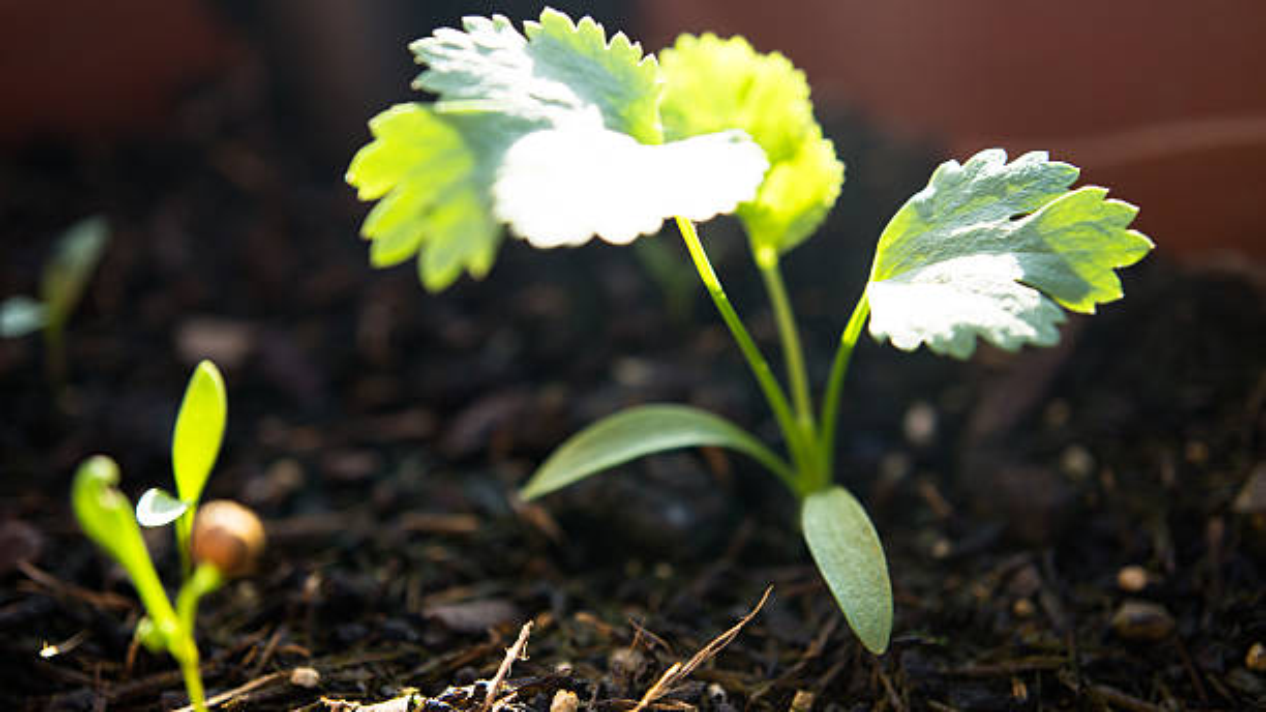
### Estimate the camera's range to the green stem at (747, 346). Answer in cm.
9.2

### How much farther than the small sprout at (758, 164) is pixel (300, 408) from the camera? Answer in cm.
4.4

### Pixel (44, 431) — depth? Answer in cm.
11.8

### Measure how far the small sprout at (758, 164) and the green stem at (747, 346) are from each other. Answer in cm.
1.5

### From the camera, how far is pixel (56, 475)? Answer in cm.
11.2

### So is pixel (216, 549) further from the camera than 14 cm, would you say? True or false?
False

